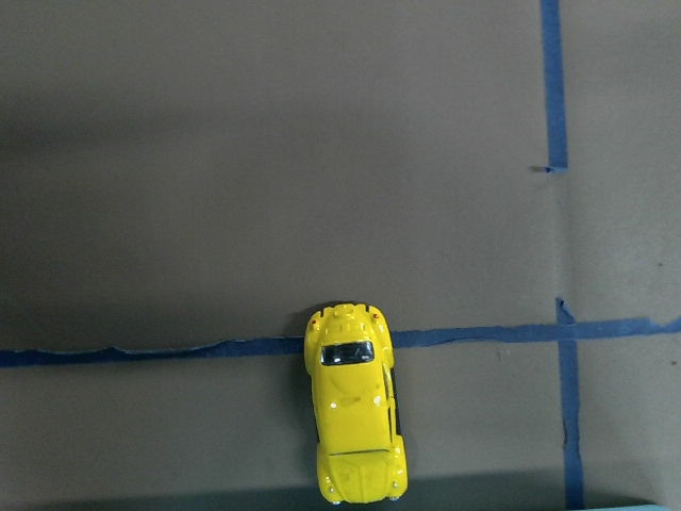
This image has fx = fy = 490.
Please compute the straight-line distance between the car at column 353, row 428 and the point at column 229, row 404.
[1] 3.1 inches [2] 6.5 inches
1

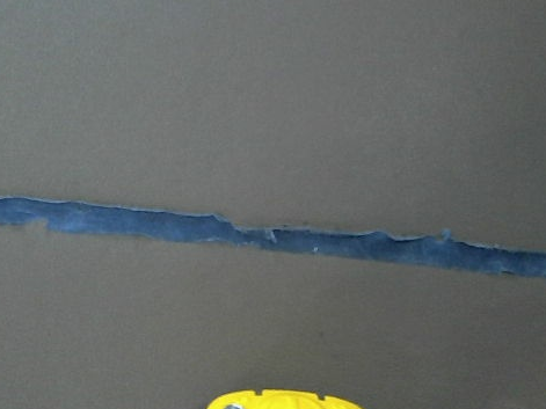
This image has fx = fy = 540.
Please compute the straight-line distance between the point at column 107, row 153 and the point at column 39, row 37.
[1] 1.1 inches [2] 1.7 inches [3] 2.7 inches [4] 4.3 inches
2

